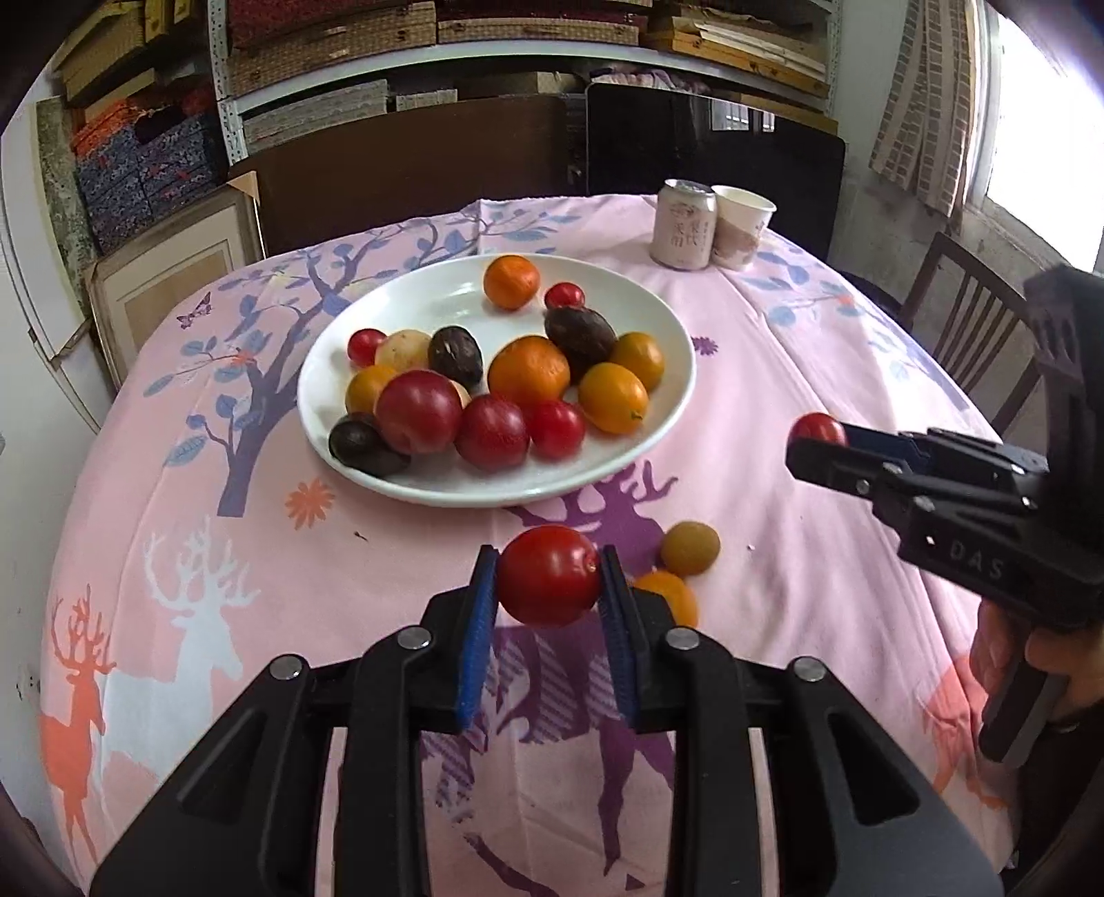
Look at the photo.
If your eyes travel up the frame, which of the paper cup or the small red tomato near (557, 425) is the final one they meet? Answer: the paper cup
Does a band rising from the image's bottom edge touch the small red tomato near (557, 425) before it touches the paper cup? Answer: yes
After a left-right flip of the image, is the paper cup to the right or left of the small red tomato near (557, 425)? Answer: left
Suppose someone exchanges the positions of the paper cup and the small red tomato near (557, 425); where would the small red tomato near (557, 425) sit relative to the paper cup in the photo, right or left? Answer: right
